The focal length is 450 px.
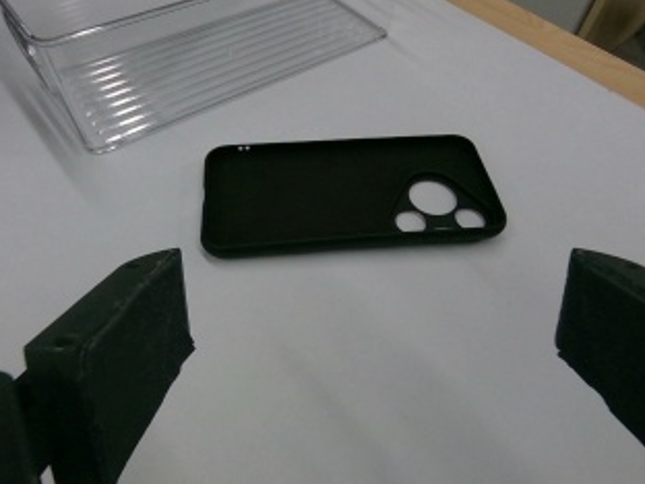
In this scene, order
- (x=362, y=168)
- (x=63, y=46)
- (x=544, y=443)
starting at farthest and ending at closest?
(x=362, y=168)
(x=63, y=46)
(x=544, y=443)

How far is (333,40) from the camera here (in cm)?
35.9

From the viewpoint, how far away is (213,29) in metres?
0.36

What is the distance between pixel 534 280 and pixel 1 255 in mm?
276

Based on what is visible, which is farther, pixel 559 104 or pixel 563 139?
pixel 559 104

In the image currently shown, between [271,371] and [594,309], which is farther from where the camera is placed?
[271,371]

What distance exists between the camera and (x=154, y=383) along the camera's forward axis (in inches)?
3.20

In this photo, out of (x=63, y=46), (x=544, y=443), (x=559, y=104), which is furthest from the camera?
(x=559, y=104)

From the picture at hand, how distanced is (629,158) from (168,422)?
324 millimetres

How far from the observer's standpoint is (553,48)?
16.27 inches

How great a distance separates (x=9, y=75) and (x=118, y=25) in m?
0.14

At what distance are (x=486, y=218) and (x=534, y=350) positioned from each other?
8.1 cm

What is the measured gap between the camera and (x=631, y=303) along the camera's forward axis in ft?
0.25

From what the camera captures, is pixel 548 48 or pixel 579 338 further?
pixel 548 48

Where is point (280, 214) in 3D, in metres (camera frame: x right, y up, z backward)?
(-0.023, 0.016, -0.253)

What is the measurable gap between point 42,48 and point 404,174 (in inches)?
7.93

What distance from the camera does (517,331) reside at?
21.9 cm

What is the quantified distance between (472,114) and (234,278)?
0.676 ft

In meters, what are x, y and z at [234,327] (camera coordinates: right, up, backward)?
(-0.041, -0.040, -0.212)

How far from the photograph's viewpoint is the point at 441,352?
211 mm

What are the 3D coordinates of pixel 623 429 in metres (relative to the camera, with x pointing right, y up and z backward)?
(0.133, -0.083, -0.194)

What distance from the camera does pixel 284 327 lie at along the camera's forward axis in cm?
21.4

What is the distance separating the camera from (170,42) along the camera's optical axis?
343 millimetres
